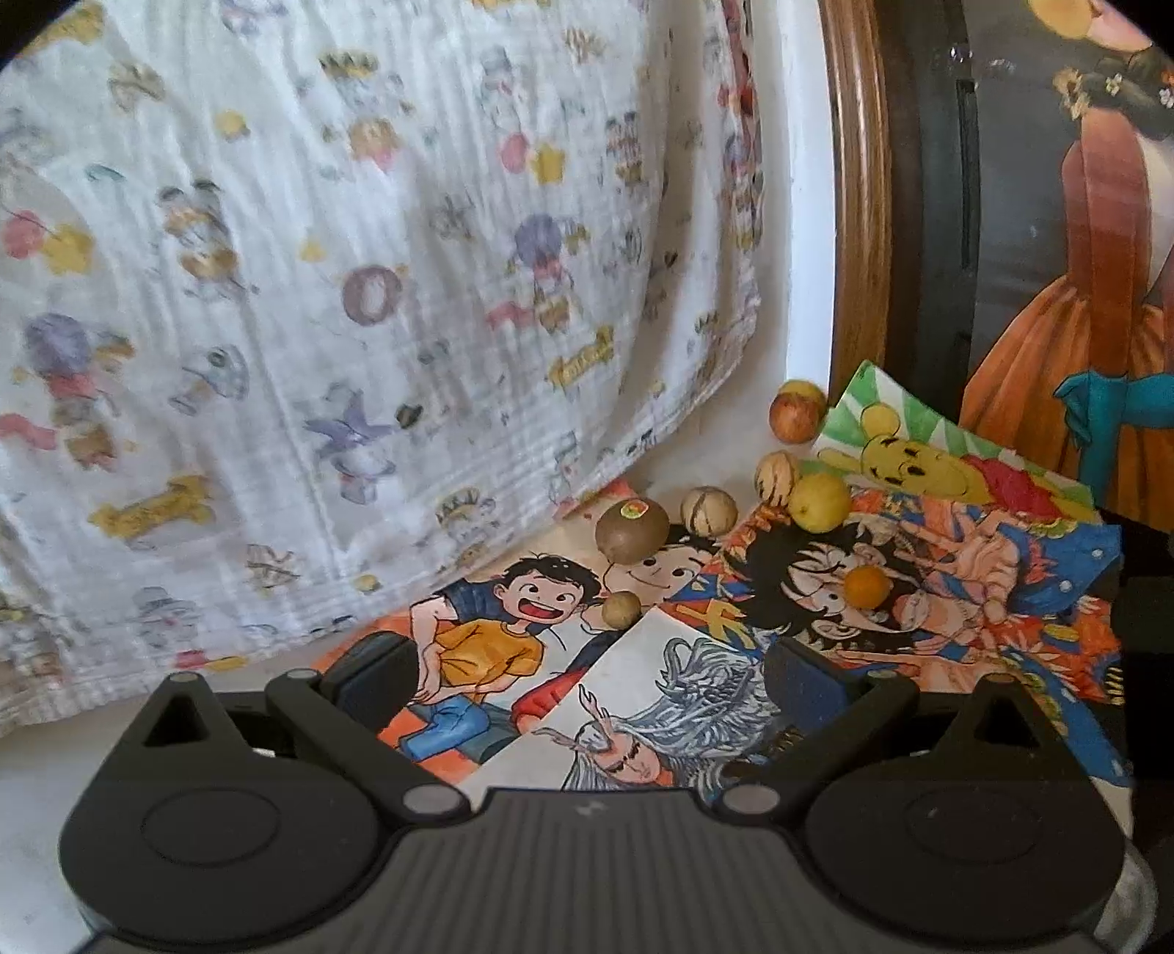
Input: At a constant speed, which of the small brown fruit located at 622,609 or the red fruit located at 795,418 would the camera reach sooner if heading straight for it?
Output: The small brown fruit.
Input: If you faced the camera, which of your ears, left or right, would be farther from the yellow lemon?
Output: Right.
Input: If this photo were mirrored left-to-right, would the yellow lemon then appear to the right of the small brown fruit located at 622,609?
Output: No.
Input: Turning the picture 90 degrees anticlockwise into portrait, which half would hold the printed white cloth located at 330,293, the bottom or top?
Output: Bottom.
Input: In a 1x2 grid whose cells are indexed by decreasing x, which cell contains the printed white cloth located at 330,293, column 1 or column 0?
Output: Column 1.
